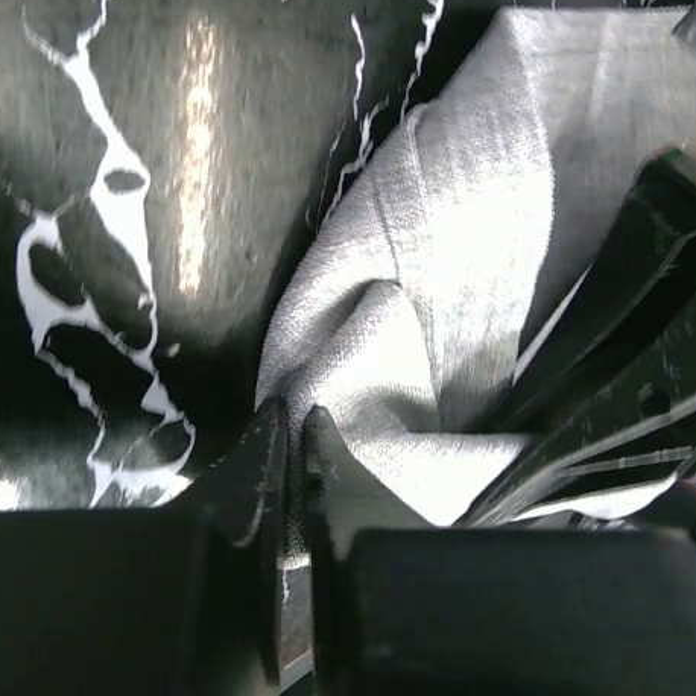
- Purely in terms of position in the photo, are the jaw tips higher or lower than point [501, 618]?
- In the photo, the jaw tips appear higher than point [501, 618].
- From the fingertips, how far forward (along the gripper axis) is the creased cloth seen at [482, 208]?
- Around 3 cm to go.
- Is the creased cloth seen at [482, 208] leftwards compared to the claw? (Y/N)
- N
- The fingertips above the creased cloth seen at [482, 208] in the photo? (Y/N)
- N.
